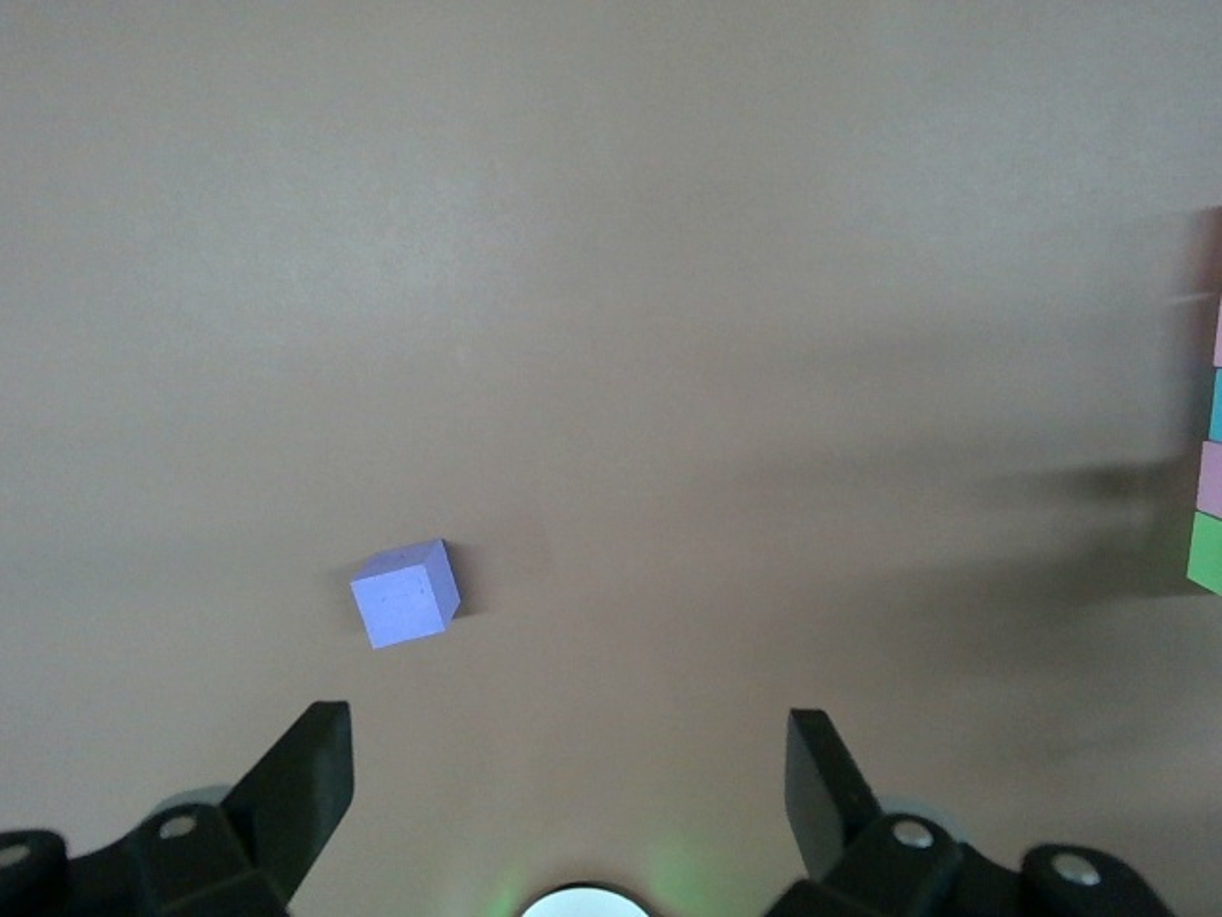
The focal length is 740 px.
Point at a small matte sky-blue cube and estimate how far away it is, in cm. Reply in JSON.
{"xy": [405, 591], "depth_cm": 57.6}
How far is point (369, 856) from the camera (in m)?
0.71
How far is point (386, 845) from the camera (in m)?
0.70
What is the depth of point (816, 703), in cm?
66.2
